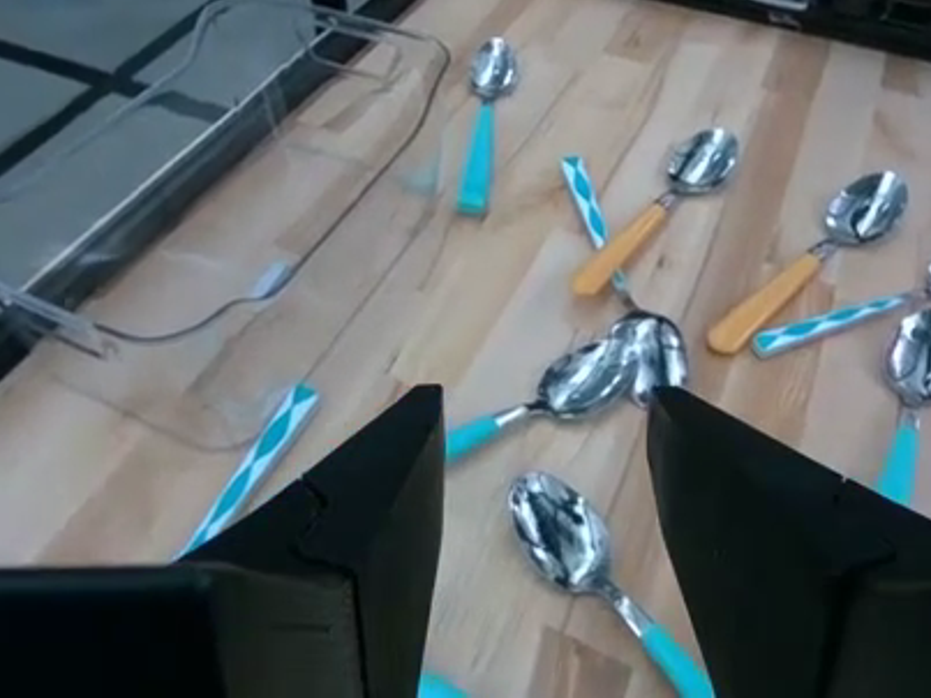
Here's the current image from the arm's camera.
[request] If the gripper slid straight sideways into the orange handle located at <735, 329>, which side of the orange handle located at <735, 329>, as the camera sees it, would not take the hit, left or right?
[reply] Right
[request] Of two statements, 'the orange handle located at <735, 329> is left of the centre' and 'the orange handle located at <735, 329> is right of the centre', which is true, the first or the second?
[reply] The second
